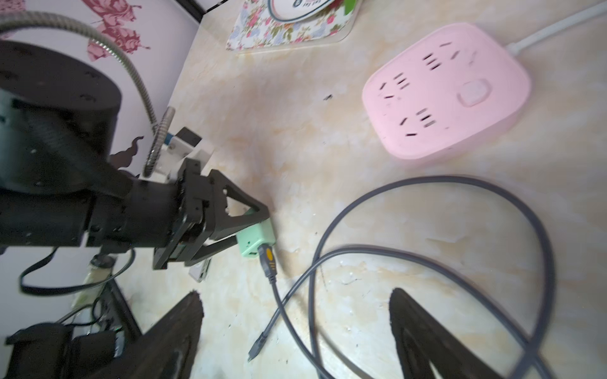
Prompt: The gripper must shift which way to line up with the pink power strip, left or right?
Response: Right, judging by the image.

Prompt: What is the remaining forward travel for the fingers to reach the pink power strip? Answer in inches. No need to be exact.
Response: 4 inches.

